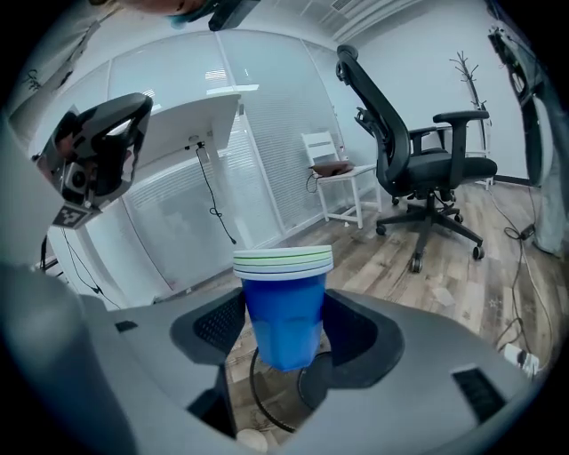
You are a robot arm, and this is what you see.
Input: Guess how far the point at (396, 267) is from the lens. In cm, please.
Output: Looks like 52.8 cm.
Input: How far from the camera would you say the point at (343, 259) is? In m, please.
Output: About 0.736 m.
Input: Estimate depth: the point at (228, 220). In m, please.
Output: Its depth is about 1.002 m.
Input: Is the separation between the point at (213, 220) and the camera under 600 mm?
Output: no
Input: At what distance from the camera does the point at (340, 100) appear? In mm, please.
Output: 1374 mm.
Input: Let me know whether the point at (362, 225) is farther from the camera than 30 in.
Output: yes
